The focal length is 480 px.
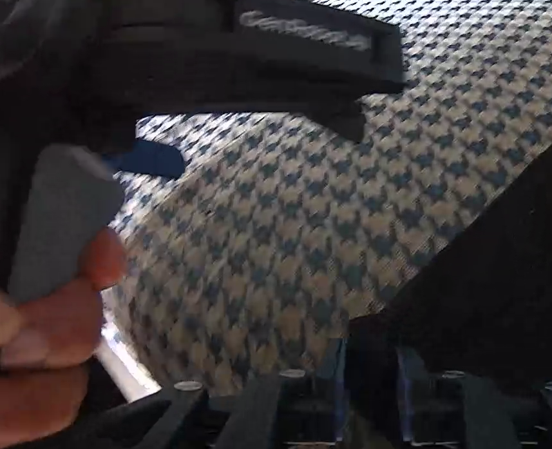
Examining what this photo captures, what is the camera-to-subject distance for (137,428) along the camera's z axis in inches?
3.03

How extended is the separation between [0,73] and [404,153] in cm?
23.6

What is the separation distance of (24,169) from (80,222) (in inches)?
1.03

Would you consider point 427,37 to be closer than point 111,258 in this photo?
No

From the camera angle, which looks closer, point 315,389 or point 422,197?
point 315,389

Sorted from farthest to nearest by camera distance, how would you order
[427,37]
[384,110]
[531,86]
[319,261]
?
1. [427,37]
2. [384,110]
3. [531,86]
4. [319,261]

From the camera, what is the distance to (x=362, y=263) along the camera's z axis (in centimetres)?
21.9

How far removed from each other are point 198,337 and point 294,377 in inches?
6.48

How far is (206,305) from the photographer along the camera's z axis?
0.846 feet

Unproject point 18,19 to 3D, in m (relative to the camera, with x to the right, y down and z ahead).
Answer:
(-0.054, -0.041, 0.081)

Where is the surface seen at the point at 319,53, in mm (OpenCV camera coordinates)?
(9, -41, 111)

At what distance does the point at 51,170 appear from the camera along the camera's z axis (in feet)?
0.406

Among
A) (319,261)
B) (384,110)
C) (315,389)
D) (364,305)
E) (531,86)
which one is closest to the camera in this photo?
(315,389)

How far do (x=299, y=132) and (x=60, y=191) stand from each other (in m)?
0.248

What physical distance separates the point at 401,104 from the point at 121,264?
253mm

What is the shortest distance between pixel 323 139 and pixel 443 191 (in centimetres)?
11.9

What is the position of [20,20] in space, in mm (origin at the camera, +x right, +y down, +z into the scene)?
(-53, -41, 81)

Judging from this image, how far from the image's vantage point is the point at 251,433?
0.072 metres

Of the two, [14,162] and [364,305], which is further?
[364,305]

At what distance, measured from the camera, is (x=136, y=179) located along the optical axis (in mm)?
408

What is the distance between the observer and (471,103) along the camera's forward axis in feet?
0.965

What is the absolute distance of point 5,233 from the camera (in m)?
0.111

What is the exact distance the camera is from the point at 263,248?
0.265m
